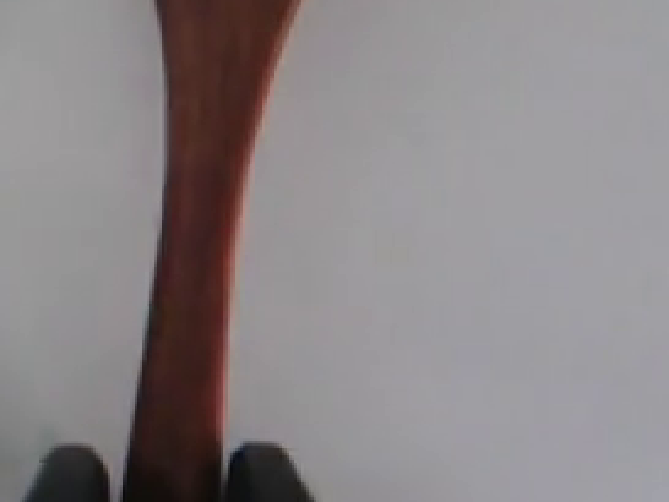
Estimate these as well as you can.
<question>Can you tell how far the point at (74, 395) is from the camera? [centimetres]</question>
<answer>14 cm</answer>
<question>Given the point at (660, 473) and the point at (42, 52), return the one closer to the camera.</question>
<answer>the point at (42, 52)</answer>
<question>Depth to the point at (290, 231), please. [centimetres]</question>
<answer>14 cm</answer>
